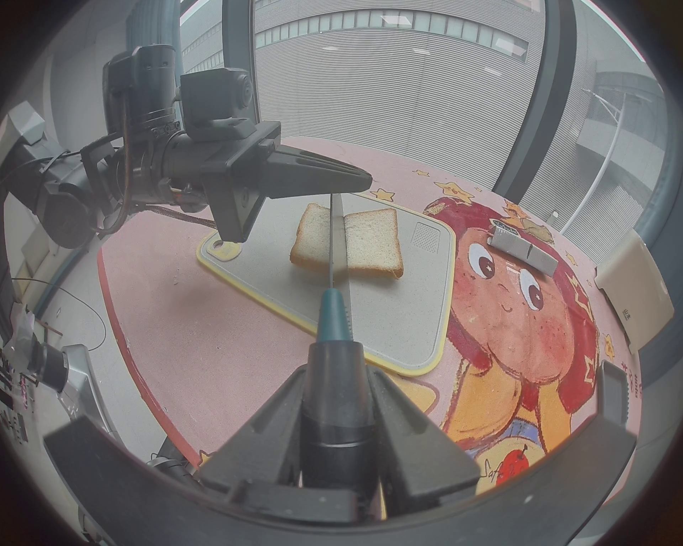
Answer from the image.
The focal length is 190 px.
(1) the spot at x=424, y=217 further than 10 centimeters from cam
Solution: yes
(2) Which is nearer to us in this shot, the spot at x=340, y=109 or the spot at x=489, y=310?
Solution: the spot at x=489, y=310
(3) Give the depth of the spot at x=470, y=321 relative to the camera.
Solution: approximately 14.2 centimeters
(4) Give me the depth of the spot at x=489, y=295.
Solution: approximately 16.0 centimeters
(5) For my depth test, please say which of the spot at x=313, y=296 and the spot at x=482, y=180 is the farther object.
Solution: the spot at x=482, y=180
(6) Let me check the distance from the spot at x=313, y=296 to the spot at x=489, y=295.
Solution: approximately 17.6 centimeters
